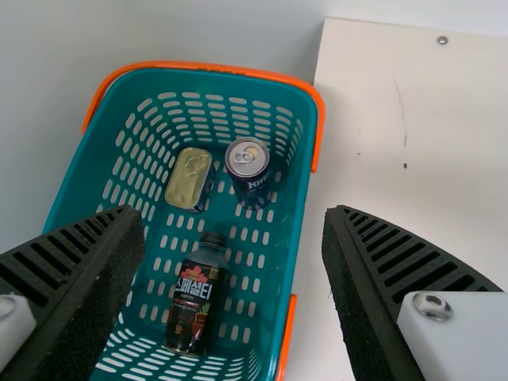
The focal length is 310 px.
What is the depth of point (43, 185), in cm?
43.2
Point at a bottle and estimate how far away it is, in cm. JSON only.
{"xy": [194, 302], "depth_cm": 41.1}
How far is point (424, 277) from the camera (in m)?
0.079
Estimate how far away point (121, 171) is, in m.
0.417
